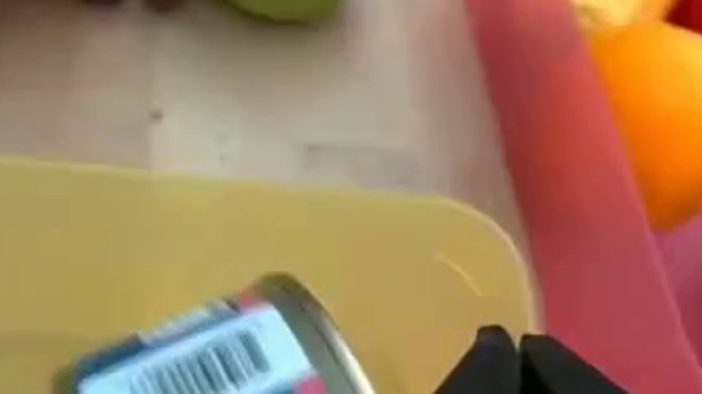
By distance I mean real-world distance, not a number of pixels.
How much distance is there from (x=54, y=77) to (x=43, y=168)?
9.6cm

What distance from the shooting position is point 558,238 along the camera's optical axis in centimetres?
21.1

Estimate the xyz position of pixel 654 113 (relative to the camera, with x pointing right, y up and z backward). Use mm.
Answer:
(96, 27, -207)

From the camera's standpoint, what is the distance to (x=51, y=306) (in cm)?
17.5

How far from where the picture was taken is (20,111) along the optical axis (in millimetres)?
220

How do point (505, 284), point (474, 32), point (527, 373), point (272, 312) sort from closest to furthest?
1. point (527, 373)
2. point (272, 312)
3. point (505, 284)
4. point (474, 32)

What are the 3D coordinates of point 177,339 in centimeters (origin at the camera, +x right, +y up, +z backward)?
(-2.8, -2.3, -11.5)

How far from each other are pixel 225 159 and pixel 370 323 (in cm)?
7.6

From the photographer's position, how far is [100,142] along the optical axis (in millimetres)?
220

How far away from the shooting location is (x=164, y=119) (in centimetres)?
23.1

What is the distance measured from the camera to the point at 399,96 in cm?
26.3

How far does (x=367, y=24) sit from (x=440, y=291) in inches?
5.59

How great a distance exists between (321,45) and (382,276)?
0.12 m

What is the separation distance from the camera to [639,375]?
0.16 m

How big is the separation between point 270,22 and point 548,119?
11.1 cm

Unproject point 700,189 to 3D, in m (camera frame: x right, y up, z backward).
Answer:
(0.117, 0.003, -0.216)

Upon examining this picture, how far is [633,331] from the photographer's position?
166 mm

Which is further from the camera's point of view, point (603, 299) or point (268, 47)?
point (268, 47)

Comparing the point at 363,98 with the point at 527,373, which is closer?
the point at 527,373

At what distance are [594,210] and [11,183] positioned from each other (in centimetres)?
14.4

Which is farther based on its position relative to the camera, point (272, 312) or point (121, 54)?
point (121, 54)

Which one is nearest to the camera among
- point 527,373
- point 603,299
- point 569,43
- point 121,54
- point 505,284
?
point 527,373

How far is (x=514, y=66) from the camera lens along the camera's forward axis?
25.3 cm
